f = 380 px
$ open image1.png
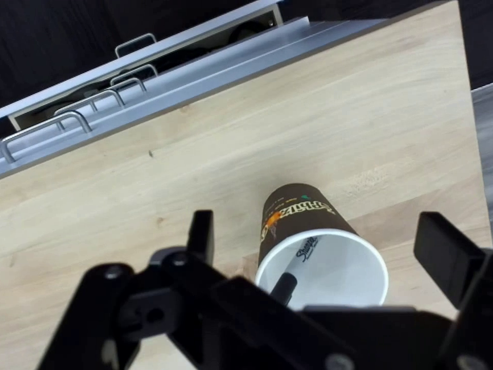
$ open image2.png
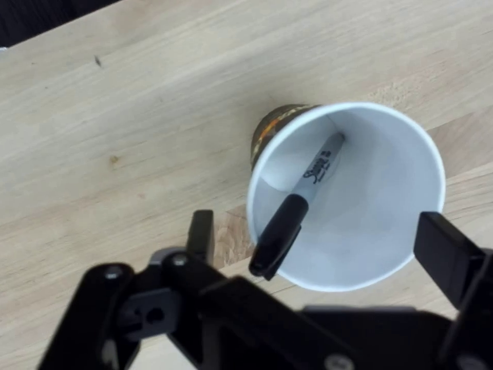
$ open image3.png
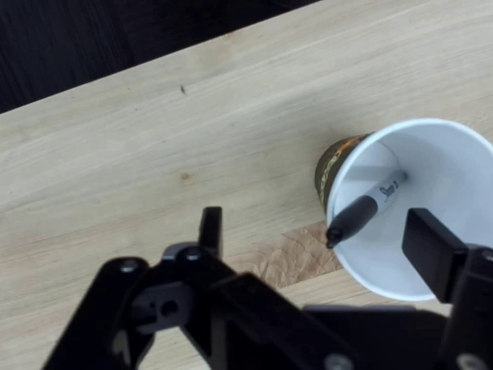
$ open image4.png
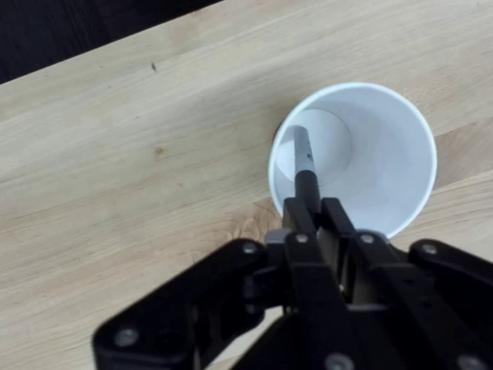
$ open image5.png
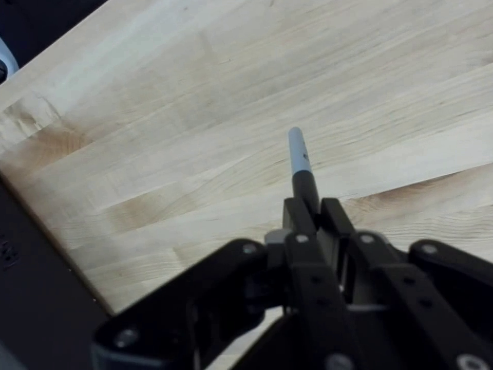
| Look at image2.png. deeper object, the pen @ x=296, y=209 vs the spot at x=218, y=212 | the spot at x=218, y=212 |
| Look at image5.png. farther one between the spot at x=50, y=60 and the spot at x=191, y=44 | the spot at x=50, y=60 |
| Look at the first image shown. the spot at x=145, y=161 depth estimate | 32.3 cm |
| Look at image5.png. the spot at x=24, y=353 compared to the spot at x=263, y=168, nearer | the spot at x=263, y=168 |
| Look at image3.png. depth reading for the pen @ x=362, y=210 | 18.3 cm |
